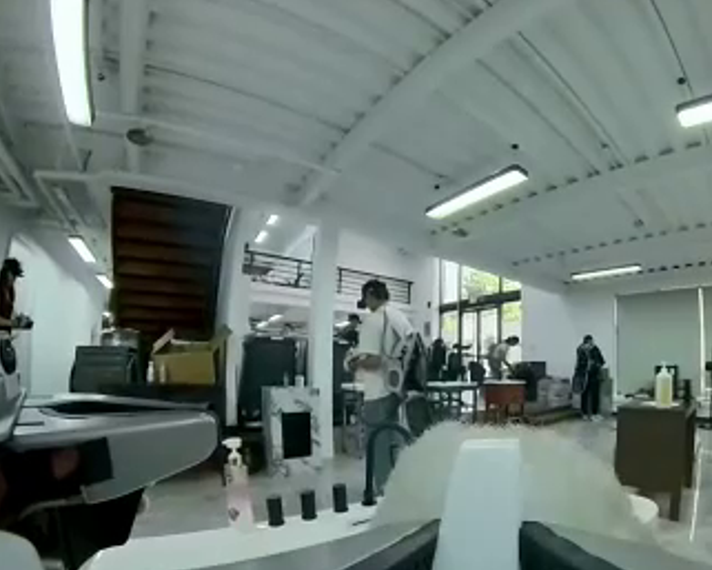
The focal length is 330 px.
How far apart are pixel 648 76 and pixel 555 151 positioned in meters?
1.076

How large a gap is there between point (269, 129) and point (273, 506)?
114.01 inches

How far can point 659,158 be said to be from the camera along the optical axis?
6.744ft

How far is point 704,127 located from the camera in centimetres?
158.2

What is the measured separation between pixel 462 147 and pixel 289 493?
3.235 m

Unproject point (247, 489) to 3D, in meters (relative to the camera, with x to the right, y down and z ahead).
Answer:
(-0.334, 0.532, 0.852)

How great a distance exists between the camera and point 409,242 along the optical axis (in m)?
4.558

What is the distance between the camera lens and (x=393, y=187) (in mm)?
3707

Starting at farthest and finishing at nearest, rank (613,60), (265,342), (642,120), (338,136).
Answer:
(265,342)
(338,136)
(642,120)
(613,60)

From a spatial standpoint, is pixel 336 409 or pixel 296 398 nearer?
pixel 296 398

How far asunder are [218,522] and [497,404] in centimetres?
421.9

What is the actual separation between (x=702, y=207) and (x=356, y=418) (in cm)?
484.5

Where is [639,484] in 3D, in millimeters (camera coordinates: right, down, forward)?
(1737, 1264, 1331)

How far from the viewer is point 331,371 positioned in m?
3.692

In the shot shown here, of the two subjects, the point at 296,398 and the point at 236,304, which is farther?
the point at 236,304

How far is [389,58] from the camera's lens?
6.831 ft

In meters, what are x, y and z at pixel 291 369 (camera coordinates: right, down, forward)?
(-0.729, 0.895, 3.751)

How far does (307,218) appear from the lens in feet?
13.154

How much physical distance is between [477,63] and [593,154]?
1.379m

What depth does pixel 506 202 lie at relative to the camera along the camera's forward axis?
11.787 feet

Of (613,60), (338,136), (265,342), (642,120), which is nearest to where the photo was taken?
(613,60)

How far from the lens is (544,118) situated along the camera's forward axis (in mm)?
2219

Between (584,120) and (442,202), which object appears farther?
(442,202)
